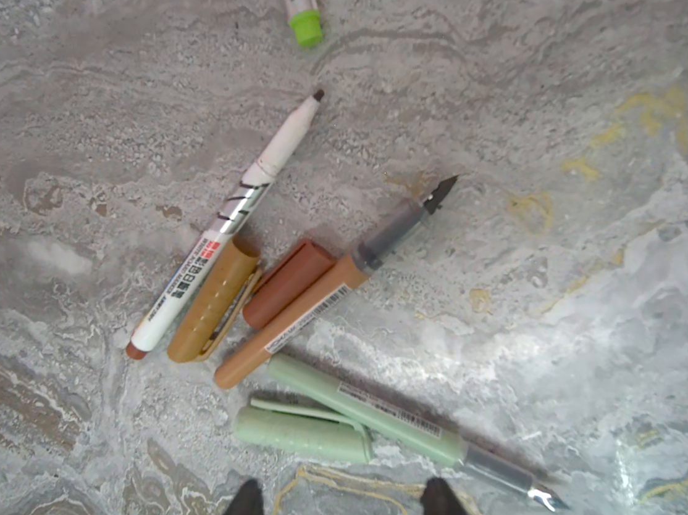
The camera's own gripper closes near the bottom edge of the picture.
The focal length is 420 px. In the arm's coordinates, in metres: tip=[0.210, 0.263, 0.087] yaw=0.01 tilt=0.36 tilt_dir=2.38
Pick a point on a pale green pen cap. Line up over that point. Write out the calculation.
Pale green pen cap: pixel (302, 432)
Spot straight below the gripper: (385, 359)
Gap right in the image ≈ -0.031 m
Gap up in the image ≈ -0.029 m
Image right, in the arm's axes = (cos(yaw), sin(yaw)) = (cos(0.01), sin(0.01)) = (1.000, 0.010)
Image up, in the arm's axes = (-sin(yaw), cos(yaw)) = (-0.010, 1.000)
Move = gap right × image right + gap up × image up = -0.031 × (1.000, 0.010) + (-0.029) × (-0.010, 1.000) = (-0.031, -0.029) m
Goal = tip + move = (0.210, 0.263) + (-0.031, -0.029) = (0.179, 0.234) m
Distance to move = √((-0.031)² + (-0.029)²) = 0.042 m
Lined up already (within 0.02 m)? 0.042 ≥ 0.02, so no
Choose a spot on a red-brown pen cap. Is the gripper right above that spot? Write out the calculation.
Red-brown pen cap: pixel (287, 284)
Spot straight below the gripper: (385, 359)
Gap right in the image ≈ -0.036 m
Gap up in the image ≈ 0.029 m
Image right, in the arm's axes = (cos(yaw), sin(yaw)) = (cos(0.01), sin(0.01)) = (1.000, 0.010)
Image up, in the arm's axes = (-sin(yaw), cos(yaw)) = (-0.010, 1.000)
Move = gap right × image right + gap up × image up = -0.036 × (1.000, 0.010) + 0.029 × (-0.010, 1.000) = (-0.036, 0.029) m
Goal = tip + move = (0.210, 0.263) + (-0.036, 0.029) = (0.174, 0.292) m
Distance to move = √((-0.036)² + 0.029²) = 0.046 m
Lined up (within 0.02 m)? 0.046 ≥ 0.02, so no
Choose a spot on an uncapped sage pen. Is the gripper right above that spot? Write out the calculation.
Uncapped sage pen: pixel (373, 412)
Spot straight below the gripper: (385, 359)
Gap right in the image ≈ -0.002 m
Gap up in the image ≈ -0.017 m
Image right, in the arm's axes = (cos(yaw), sin(yaw)) = (cos(0.01), sin(0.01)) = (1.000, 0.010)
Image up, in the arm's axes = (-sin(yaw), cos(yaw)) = (-0.010, 1.000)
Move = gap right × image right + gap up × image up = -0.002 × (1.000, 0.010) + (-0.017) × (-0.010, 1.000) = (-0.002, -0.017) m
Goal = tip + move = (0.210, 0.263) + (-0.002, -0.017) = (0.208, 0.246) m
Distance to move = √((-0.002)² + (-0.017)²) = 0.017 m
Lined up (within 0.02 m)? 0.017 < 0.02, so yes
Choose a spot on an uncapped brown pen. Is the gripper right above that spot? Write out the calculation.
Uncapped brown pen: pixel (290, 319)
Spot straight below the gripper: (385, 359)
Gap right in the image ≈ -0.034 m
Gap up in the image ≈ 0.017 m
Image right, in the arm's axes = (cos(yaw), sin(yaw)) = (cos(0.01), sin(0.01)) = (1.000, 0.010)
Image up, in the arm's axes = (-sin(yaw), cos(yaw)) = (-0.010, 1.000)
Move = gap right × image right + gap up × image up = -0.034 × (1.000, 0.010) + 0.017 × (-0.010, 1.000) = (-0.034, 0.017) m
Goal = tip + move = (0.210, 0.263) + (-0.034, 0.017) = (0.176, 0.280) m
Distance to move = √((-0.034)² + 0.017²) = 0.038 m
Lined up (within 0.02 m)? 0.038 ≥ 0.02, so no
